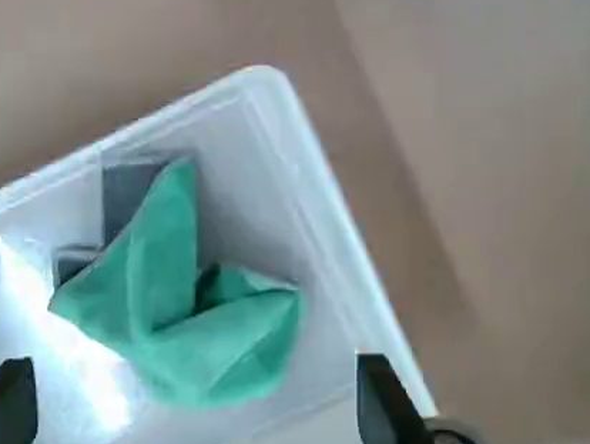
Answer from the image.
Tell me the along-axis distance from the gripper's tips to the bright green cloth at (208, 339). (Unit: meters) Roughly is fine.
Around 0.14 m.
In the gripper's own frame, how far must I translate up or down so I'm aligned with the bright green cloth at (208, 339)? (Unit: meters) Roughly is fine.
0.06 m down.
